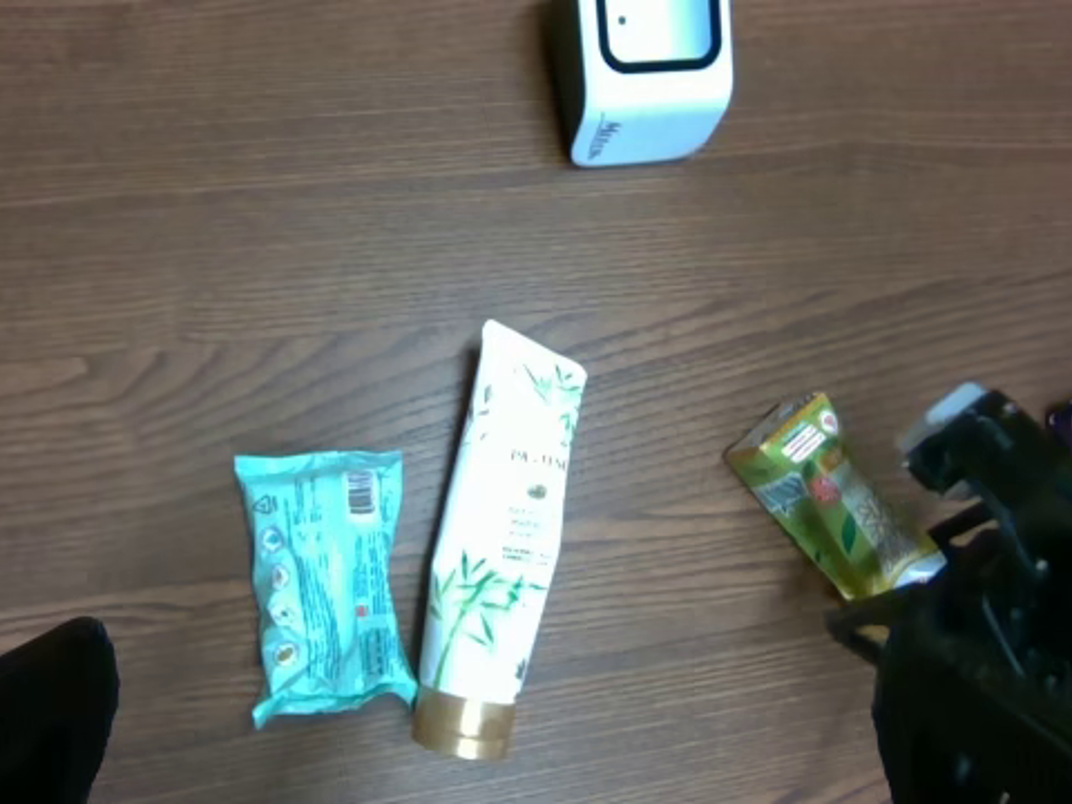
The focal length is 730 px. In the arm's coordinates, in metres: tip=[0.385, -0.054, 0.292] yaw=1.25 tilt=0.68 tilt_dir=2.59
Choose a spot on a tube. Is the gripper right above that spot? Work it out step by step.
Tube: at (496, 543)
Going straight down, the gripper lands at: (381, 584)
Error right in the image ≈ 0.057 m
Error up in the image ≈ 0.020 m
Image right, in the arm's axes = (cos(yaw), sin(yaw)) = (cos(1.25), sin(1.25)) = (0.315, 0.949)
Image up, in the arm's axes = (-sin(yaw), cos(yaw)) = (-0.949, 0.315)
Move = error right · image right + error up · image up = 0.057 · (0.315, 0.949) + 0.020 · (-0.949, 0.315) = (-0.001, 0.060) m
Target = tip + move = (0.385, -0.054) + (-0.001, 0.060) = (0.384, 0.006) m
Length of the move = √((-0.001)² + 0.060²) = 0.060 m
Lined up (within 0.02 m)? 0.060 ≥ 0.02, so no
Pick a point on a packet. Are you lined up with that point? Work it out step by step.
Packet: at (324, 499)
Going straight down, the gripper lands at: (381, 584)
Error right in the image ≈ -0.028 m
Error up in the image ≈ 0.041 m
Image right, in the arm's axes = (cos(yaw), sin(yaw)) = (cos(1.25), sin(1.25)) = (0.315, 0.949)
Image up, in the arm's axes = (-sin(yaw), cos(yaw)) = (-0.949, 0.315)
Move = error right · image right + error up · image up = -0.028 · (0.315, 0.949) + 0.041 · (-0.949, 0.315) = (-0.048, -0.014) m
Target = tip + move = (0.385, -0.054) + (-0.048, -0.014) = (0.337, -0.068) m
Length of the move = √((-0.048)² + (-0.014)²) = 0.050 m
Lined up (within 0.02 m)? 0.050 ≥ 0.02, so no
